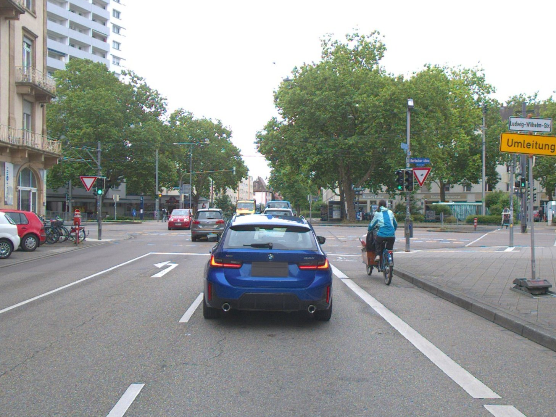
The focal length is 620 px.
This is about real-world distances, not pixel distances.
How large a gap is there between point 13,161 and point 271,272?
30801 mm

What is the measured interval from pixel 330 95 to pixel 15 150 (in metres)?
37.2

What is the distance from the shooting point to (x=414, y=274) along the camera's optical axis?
14.5m

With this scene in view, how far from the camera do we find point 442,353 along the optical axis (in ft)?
22.2

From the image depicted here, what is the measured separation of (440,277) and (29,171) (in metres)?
31.1

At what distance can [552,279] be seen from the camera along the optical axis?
12.5m

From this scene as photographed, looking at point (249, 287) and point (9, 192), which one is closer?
point (249, 287)

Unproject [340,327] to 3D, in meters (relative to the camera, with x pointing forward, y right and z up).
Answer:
(8.25, 0.85, -1.52)

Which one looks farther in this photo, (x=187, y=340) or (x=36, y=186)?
(x=36, y=186)

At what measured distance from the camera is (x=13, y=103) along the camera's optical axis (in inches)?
1376

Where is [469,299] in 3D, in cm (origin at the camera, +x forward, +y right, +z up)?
(1040, 326, -148)

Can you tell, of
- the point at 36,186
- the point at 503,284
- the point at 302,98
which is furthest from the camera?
the point at 302,98

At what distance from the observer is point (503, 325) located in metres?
8.74

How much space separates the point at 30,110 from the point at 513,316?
35431mm

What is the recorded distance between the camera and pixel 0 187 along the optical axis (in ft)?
109

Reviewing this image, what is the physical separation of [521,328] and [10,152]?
105 ft

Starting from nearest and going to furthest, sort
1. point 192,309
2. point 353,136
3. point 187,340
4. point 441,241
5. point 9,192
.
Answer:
point 187,340 → point 192,309 → point 441,241 → point 9,192 → point 353,136

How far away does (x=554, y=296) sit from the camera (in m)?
10.2

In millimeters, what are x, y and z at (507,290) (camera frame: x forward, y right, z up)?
(11164, 4184, -1425)

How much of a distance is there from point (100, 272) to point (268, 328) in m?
9.00

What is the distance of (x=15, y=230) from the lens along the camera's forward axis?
19.9 metres

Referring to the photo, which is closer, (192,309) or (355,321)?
(355,321)

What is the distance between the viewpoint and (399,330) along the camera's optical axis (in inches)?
321
